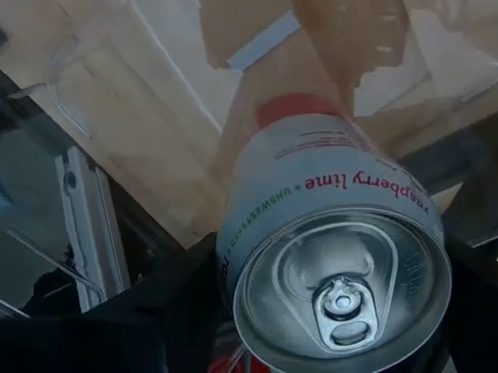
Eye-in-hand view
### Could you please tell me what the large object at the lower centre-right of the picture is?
It is a silver and white drink can with raspberry lime printed on its side.

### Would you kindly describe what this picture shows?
A dim, close-up view shows the top of an unopened raspberry lime drink can, with brown, cardboard-like material and clear plastic behind it and dark gripper parts near the bottom edge.

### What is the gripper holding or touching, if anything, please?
Apparently a drink can.

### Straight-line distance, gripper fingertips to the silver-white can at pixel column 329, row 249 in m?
0.03

